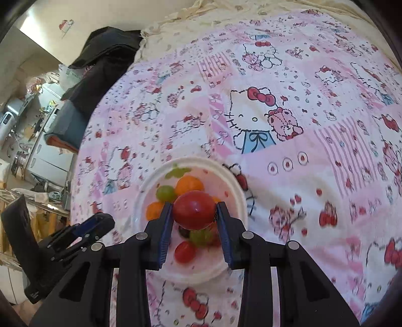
Please estimate how far the red tomato located at (194, 210) lies from point (178, 255). Reply in plain English.
Answer: That's roughly 13.8 cm.
what depth is the plate located at (236, 193) at
Reply in plain English.
Answer: About 19.9 cm.
In this picture, how far from the camera is the red tomato located at (194, 210)? Reply in plain English.
Answer: Roughly 10.5 cm.
